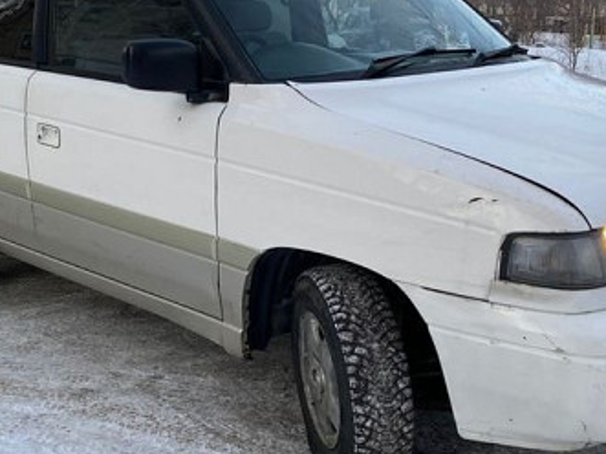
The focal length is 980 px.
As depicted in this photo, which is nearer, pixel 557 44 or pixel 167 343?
pixel 167 343

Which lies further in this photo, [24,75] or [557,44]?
[557,44]

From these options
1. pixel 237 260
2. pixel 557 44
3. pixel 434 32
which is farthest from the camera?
pixel 557 44

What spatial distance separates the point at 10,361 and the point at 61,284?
3.94 feet

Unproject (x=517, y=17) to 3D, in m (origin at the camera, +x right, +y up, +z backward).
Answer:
(4.81, 4.71, -22.20)

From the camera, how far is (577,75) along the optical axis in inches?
156

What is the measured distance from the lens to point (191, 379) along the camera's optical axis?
13.3 ft

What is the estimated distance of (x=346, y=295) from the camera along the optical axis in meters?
2.97

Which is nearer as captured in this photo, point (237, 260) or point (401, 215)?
point (401, 215)

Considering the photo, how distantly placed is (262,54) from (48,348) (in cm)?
184

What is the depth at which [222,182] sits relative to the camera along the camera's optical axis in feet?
10.8

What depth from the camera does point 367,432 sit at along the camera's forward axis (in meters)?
2.95

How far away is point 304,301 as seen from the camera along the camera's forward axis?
3.14 metres

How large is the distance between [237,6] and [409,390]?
151 centimetres

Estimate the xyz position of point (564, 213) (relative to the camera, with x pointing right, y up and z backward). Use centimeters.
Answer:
(68, 4, -257)

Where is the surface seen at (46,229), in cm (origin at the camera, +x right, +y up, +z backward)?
(-110, -1, -413)

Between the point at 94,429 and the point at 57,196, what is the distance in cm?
101

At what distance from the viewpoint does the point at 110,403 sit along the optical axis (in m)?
3.79

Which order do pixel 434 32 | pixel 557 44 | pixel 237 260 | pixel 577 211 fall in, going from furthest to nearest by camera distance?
pixel 557 44 > pixel 434 32 > pixel 237 260 > pixel 577 211

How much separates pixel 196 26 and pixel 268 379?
4.97ft

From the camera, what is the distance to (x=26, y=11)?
4.15 meters

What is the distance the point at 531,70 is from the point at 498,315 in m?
1.47

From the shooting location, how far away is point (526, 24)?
21768mm
